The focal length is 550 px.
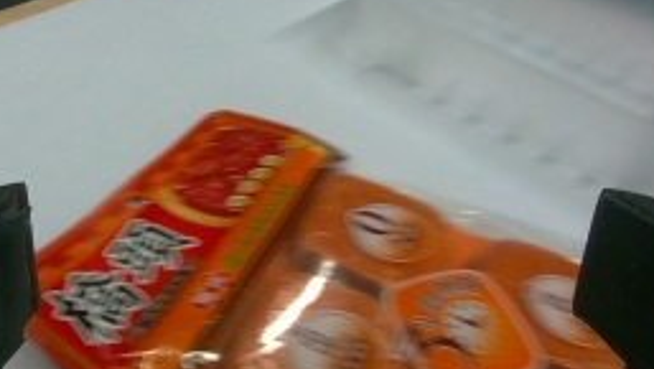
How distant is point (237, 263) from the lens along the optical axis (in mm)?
235

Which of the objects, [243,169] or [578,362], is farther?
[243,169]

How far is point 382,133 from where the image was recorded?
1.132 feet

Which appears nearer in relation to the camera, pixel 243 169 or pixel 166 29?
pixel 243 169

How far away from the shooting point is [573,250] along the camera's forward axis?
0.983 feet

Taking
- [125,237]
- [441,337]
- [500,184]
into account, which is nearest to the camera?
[441,337]

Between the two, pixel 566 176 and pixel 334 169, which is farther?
pixel 566 176

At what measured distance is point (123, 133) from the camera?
1.006 feet

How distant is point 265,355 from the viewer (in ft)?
0.665

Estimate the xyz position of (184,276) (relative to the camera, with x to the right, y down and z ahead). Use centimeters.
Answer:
(-6.1, 3.9, 22.9)

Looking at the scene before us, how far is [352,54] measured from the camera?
0.406 meters

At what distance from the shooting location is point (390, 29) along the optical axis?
373 millimetres

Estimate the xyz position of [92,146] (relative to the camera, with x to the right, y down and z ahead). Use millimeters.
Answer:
(-131, -21, 295)

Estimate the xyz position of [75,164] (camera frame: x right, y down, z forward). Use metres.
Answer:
(-0.136, -0.011, 0.283)

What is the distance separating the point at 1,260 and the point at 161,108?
0.272m

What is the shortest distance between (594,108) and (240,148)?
0.191m

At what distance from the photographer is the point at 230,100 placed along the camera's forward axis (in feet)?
1.131

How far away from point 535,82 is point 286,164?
151mm

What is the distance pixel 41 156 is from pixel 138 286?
113 millimetres

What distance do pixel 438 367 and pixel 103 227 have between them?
0.508 feet

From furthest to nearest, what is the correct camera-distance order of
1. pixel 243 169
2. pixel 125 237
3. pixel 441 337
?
pixel 243 169
pixel 125 237
pixel 441 337

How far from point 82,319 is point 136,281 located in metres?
0.027

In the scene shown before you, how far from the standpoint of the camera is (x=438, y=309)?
0.228 meters
